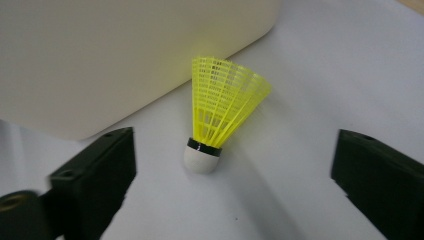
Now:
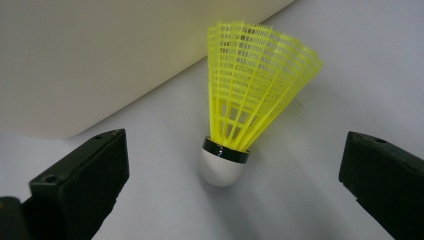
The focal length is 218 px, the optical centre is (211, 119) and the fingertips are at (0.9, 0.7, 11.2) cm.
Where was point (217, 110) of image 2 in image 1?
[197, 117]
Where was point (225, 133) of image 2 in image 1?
[203, 133]
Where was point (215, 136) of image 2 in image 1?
[196, 136]
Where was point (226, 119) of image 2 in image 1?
[203, 123]
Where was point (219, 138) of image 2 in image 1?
[199, 137]
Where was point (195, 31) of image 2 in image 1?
[183, 61]
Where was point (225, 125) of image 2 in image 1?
[203, 128]
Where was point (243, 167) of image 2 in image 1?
[217, 159]
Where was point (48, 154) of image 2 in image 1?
[64, 153]
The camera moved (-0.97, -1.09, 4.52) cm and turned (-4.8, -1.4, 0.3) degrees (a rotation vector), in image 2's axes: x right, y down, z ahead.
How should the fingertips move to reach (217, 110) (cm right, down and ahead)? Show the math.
Same point in image 1: (197, 117)
Lens distortion: small
With the camera's turn undone = (197, 117) rotated by (4.8, 1.4, -0.3) degrees = (202, 99)
Shift in x = 202 - 217 = -15 px
Pixels from centre = 202 - 211 = -9 px
Depth = (focal length × move right - pixels from centre × move ahead) / shift = (218 × (-0.97) - (-9) × 4.52) / (-15) = (-211.46 - (-40.68)) / (-15) = -170.78 / (-15) = 11.4 cm
Right of the camera = (x - centre x) × depth / focal length = (217 - 211) × 11.4 / 218 = 0.3 cm
Down from the camera = (y - centre y) × depth / focal length = (110 - 119) × 11.4 / 218 = -0.5 cm
Offset = (right, down, depth) - fingertips = (0.3, -0.5, 11.4) - (0.9, 0.7, 11.2) = (-0.6, -1.2, 0.2) cm
If I closed now, would that point be between the fingertips? maybe
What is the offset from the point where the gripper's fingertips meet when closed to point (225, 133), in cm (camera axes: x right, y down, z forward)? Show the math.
Same point in image 1: (203, 133)
Lens distortion: small
With the camera's turn undone = (203, 133) rotated by (4.8, 1.4, -0.3) degrees = (208, 115)
Shift in y = 115 - 133 = -18 px
Pixels from centre = 115 - 119 = -4 px
Depth = (focal length × move down - pixels from centre × move ahead) / shift = (218 × (-1.09) - (-4) × 4.52) / (-18) = (-237.62 - (-18.08)) / (-18) = -219.54 / (-18) = 12.2 cm
Right of the camera = (x - centre x) × depth / focal length = (225 - 211) × 12.2 / 218 = 0.8 cm
Down from the camera = (y - centre y) × depth / focal length = (133 - 119) × 12.2 / 218 = 0.8 cm
Offset = (right, down, depth) - fingertips = (0.8, 0.8, 12.2) - (0.9, 0.7, 11.2) = (-0.1, 0.1, 1.0) cm
If I closed now, would that point be between the fingertips? maybe
